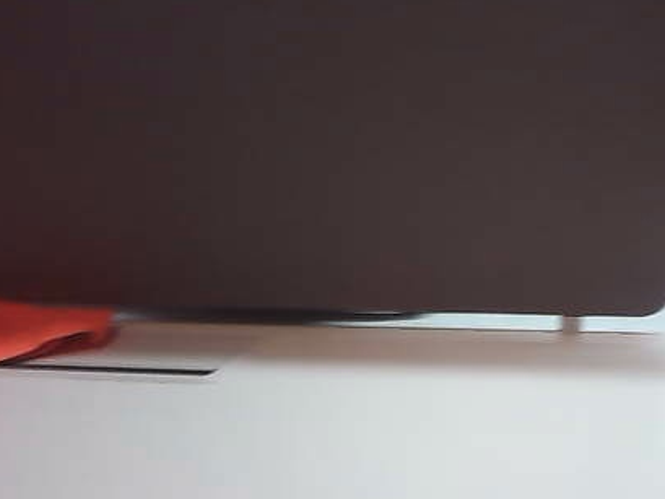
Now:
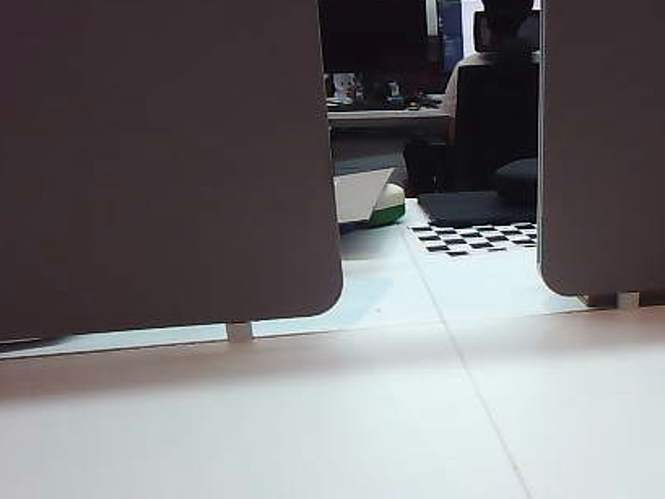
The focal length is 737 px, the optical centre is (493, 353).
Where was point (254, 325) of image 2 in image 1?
[584, 320]
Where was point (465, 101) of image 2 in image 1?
out of view
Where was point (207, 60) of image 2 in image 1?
[583, 66]
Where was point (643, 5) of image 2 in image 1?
out of view
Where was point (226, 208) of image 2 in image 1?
[578, 206]
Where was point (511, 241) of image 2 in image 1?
out of view
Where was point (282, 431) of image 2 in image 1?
[615, 424]
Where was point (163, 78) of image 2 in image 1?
[542, 83]
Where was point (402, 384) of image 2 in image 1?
out of view
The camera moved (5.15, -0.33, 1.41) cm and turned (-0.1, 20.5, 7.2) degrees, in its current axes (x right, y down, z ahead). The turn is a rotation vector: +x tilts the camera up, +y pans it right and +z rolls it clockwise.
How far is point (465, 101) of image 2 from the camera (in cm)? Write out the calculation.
Same point in image 1: out of view, so can't triangulate
Depth by eye ≈ 282.7 cm
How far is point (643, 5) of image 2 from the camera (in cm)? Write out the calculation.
Same point in image 1: out of view, so can't triangulate
Depth by eye ≈ 66.1 cm
